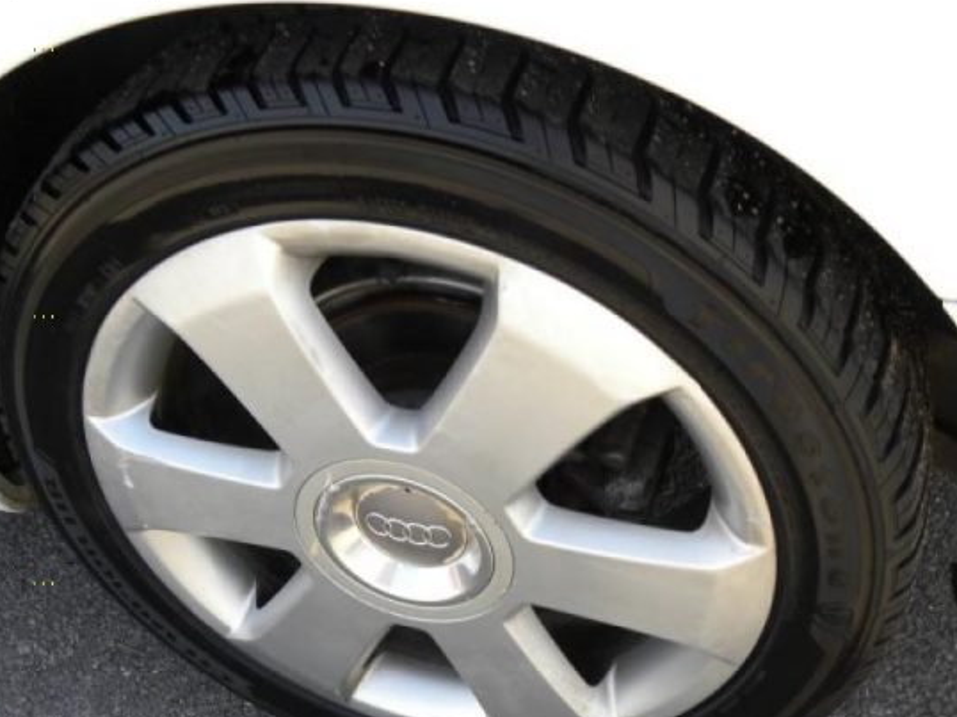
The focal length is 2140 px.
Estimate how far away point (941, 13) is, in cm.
113.9
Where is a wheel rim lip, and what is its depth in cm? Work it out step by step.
Pixel: (484, 518)
Endpoints: (111, 315), (762, 630)
Span in pixels = √((762 - 111)² + (630 - 315)²) = 723 px
True span ≈ 44.5 cm
Depth = focal length · true span / span in pixels = 2140 · 44.5 / 723 = 131.7 cm
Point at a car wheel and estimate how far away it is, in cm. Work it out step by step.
Pixel: (465, 397)
Endpoints: (16, 219), (906, 575)
Span in pixels = √((906 - 16)² + (575 - 219)²) = 959 px
True span ≈ 60.7 cm
Depth = focal length · true span / span in pixels = 2140 · 60.7 / 959 = 135.5 cm
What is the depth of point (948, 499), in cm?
179.5
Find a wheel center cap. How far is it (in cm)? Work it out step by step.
Pixel: (404, 539)
Endpoints: (317, 502), (490, 577)
Span in pixels = √((490 - 317)² + (577 - 502)²) = 189 px
True span ≈ 12.7 cm
Depth = focal length · true span / span in pixels = 2140 · 12.7 / 189 = 143.8 cm
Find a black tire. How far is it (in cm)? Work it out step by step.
Pixel: (541, 210)
Endpoints: (72, 139), (918, 488)
Span in pixels = √((918 - 72)² + (488 - 139)²) = 915 px
True span ≈ 54.7 cm
Depth = focal length · true span / span in pixels = 2140 · 54.7 / 915 = 127.9 cm
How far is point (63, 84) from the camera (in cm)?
140.6
